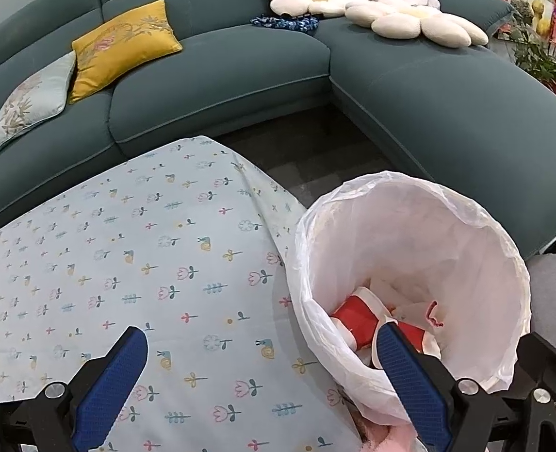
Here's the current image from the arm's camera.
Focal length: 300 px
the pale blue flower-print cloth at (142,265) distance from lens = 0.313 m
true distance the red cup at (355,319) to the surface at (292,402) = 0.190 m
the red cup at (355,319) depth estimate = 0.379 m
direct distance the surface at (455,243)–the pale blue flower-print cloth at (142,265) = 0.377 m
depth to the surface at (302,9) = 0.998 m
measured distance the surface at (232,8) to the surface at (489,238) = 1.258 m
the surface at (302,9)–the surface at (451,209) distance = 1.119 m
